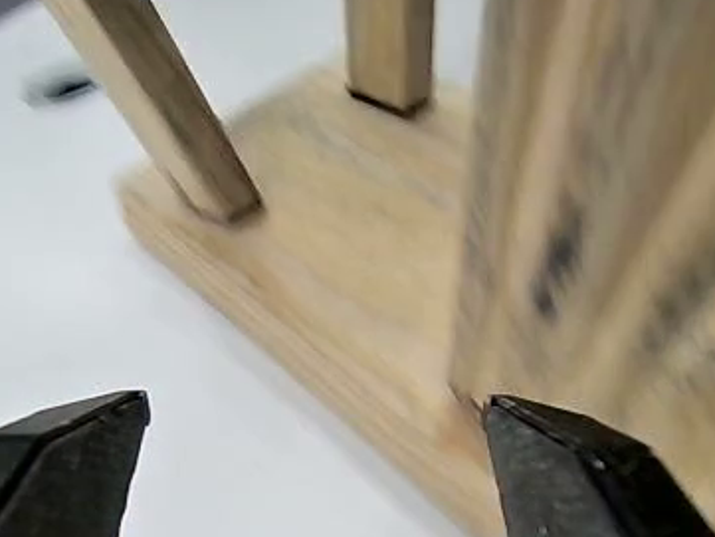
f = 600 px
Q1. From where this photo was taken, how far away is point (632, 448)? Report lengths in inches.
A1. Approximately 2.7 in.

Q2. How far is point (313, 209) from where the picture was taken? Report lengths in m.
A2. About 0.232 m.

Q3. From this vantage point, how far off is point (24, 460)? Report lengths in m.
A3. 0.064 m, roughly.

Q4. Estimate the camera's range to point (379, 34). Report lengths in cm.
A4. Looks like 26.0 cm.

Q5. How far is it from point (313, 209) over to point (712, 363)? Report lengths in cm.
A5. Straight line: 13.9 cm.

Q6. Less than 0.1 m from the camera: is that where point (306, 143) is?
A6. No

